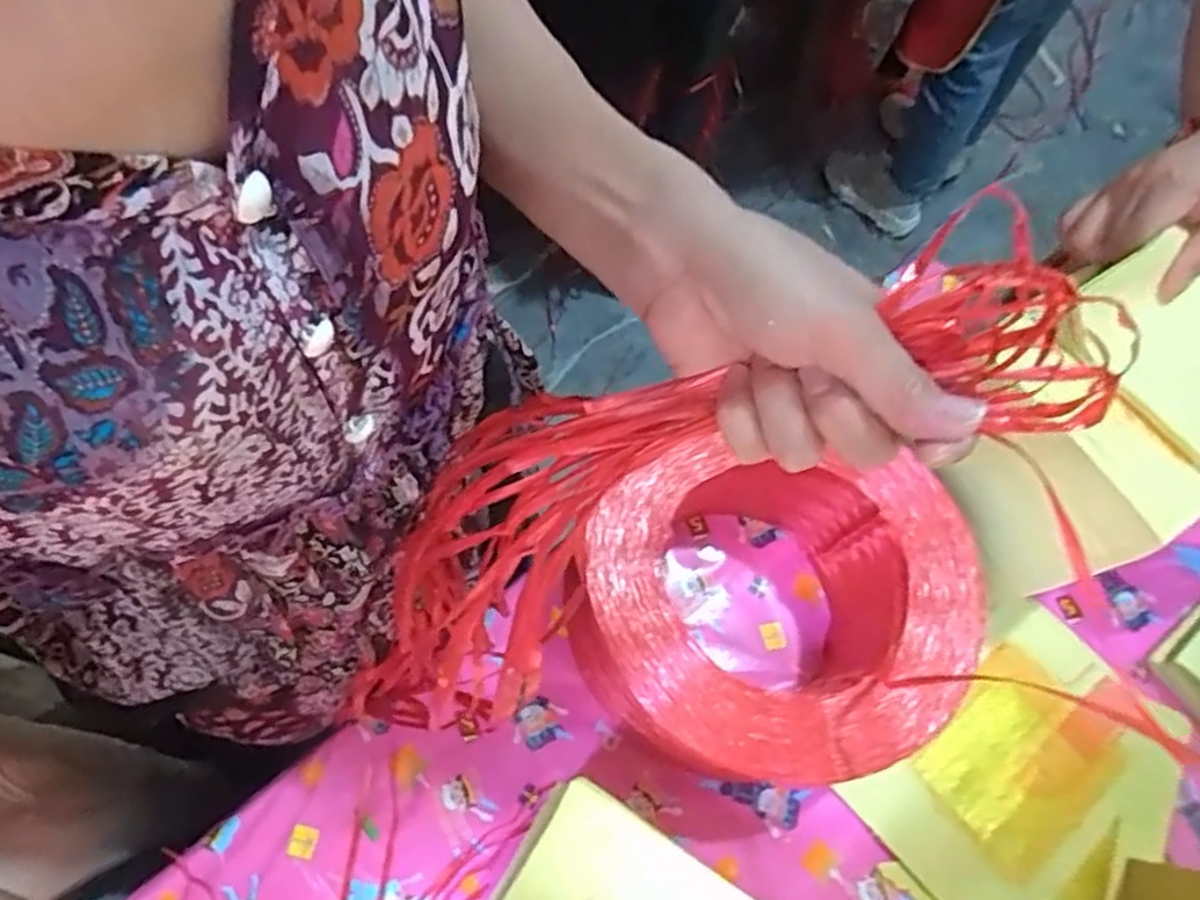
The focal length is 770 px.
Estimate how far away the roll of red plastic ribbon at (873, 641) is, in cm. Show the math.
Edge pixels: (568, 622), (987, 620)
Actual size ≈ 30.5 cm
Size in the image = √((987 − 568)² + (622 − 620)²) = 419 px
Distance = focal length × actual size / size in the image = 770 × 30.5 / 419 = 56.1 cm
